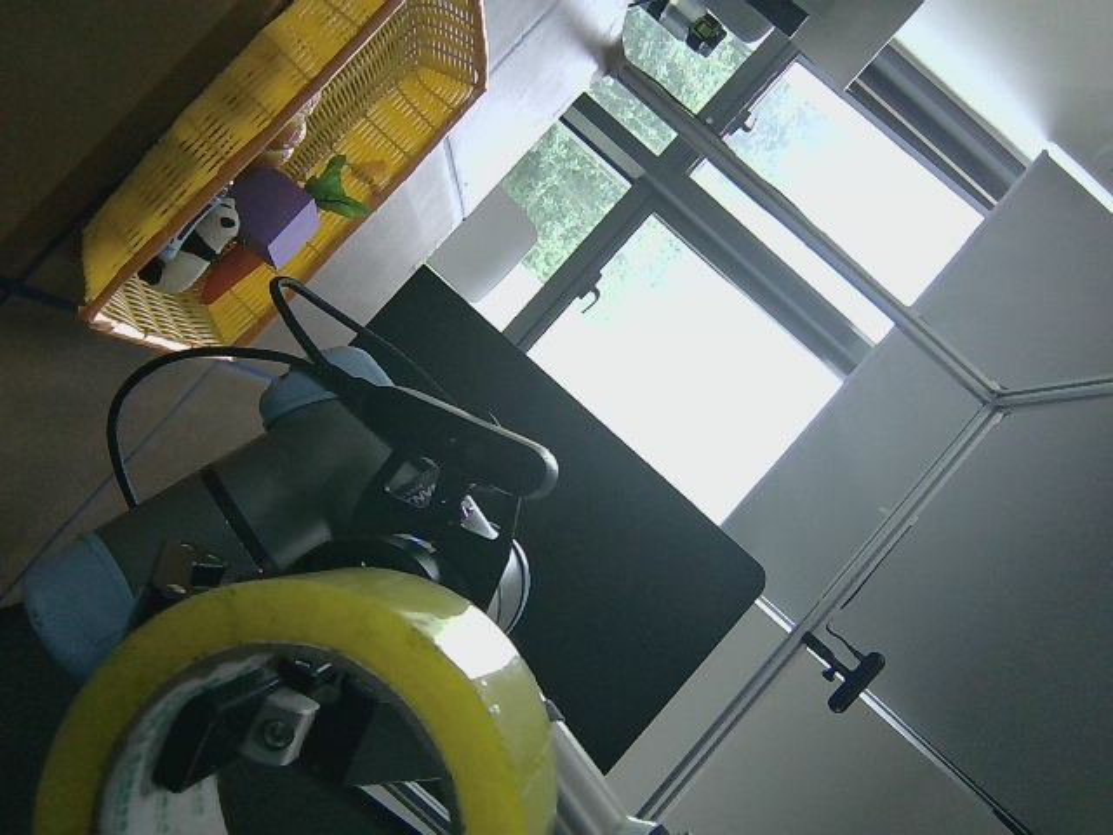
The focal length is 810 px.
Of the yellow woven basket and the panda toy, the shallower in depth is the panda toy.
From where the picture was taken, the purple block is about 689 millimetres away.
